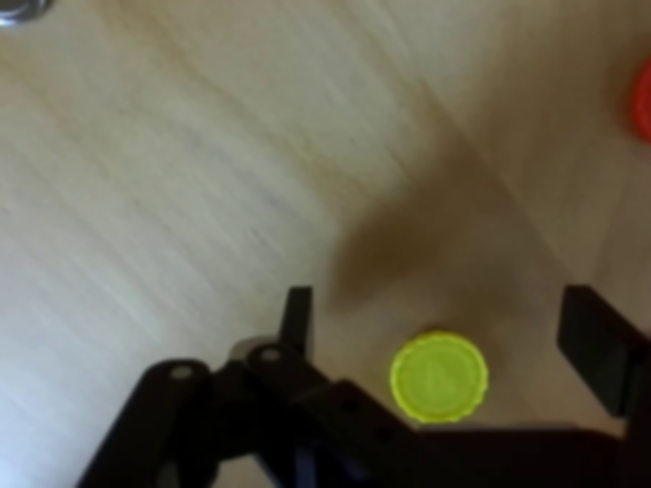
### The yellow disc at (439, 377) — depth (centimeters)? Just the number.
17.3

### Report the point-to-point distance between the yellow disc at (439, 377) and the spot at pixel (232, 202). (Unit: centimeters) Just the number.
8.8

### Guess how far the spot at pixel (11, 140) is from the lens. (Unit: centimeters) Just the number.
16.3

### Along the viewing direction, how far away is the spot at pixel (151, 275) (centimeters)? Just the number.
17.2

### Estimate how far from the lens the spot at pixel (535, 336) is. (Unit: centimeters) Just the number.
17.5

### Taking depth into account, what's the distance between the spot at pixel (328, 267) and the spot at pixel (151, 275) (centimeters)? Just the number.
5.7

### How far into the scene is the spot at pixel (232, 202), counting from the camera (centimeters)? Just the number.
16.6

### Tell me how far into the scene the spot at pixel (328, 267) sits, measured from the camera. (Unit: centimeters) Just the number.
17.1

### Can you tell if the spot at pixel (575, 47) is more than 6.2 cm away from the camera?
yes

